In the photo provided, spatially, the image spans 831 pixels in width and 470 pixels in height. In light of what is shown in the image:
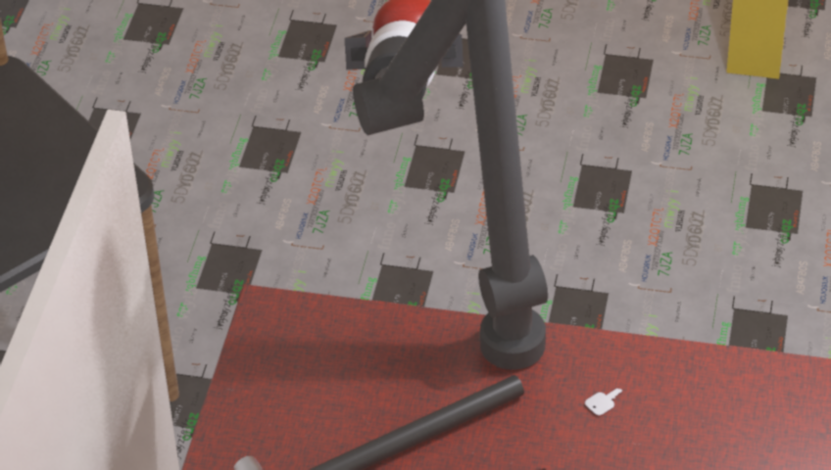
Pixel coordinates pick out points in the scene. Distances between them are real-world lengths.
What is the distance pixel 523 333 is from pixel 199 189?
1636 millimetres

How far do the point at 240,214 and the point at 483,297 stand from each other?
1.567 metres

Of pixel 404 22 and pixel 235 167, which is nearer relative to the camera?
pixel 404 22

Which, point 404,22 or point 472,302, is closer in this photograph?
point 404,22

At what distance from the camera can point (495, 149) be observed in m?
2.496

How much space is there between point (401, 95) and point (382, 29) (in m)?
0.206

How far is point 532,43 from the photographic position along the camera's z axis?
4.435 metres

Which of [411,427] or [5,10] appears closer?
[411,427]

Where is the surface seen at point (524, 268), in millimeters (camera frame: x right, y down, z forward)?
(117, 36, 2582)

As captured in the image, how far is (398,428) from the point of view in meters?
2.575

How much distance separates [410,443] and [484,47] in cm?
43.9

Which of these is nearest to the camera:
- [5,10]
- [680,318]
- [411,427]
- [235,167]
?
[411,427]

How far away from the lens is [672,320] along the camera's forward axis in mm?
3947

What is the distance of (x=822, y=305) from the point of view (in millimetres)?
3961

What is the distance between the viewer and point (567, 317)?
3957 mm

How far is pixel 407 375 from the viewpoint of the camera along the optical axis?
8.720 ft

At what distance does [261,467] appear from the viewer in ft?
8.355

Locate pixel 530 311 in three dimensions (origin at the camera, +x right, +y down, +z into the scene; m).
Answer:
(0.125, 0.084, 2.628)

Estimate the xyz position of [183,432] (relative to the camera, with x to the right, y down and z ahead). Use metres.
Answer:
(-0.365, 0.311, 3.807)

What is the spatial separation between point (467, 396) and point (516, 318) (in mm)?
100

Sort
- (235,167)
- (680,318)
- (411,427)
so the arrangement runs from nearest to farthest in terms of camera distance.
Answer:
(411,427) → (680,318) → (235,167)

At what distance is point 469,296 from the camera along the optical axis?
3.996 metres

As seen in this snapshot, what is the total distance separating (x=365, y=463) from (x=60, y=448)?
1.048ft
